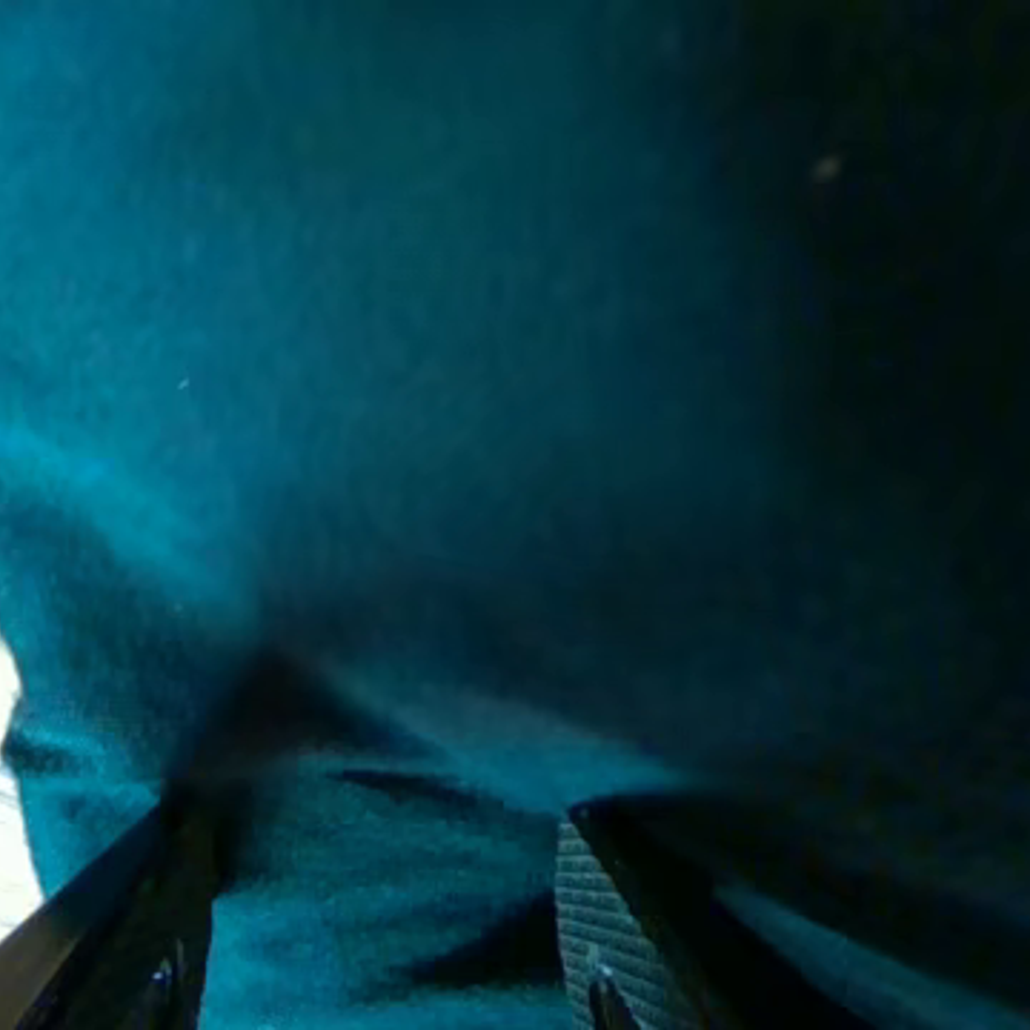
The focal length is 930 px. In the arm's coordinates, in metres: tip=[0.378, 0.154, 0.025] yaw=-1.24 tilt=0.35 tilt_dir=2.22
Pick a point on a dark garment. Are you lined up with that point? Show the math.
Dark garment: pixel (607, 387)
Spot straight below the gripper: (449, 688)
Offset right in the image ~ 0.014 m
Offset up in the image ~ 0.042 m
Image right, in the arm's axes = (cos(yaw), sin(yaw)) = (cos(-1.24), sin(-1.24)) = (0.325, -0.946)
Image up, in the arm's axes = (-sin(yaw), cos(yaw)) = (0.946, 0.325)
Move = offset right * image right + offset up * image up = 0.014 * (0.325, -0.946) + 0.042 * (0.946, 0.325) = (0.044, 0.000) m
Goal = tip + move = (0.378, 0.154) + (0.044, 0.000) = (0.422, 0.154) m
Distance to move = sqrt(0.044**2 + 0.000**2) = 0.044 m
Lined up (within 0.02 m)? 0.044 >= 0.02, so no
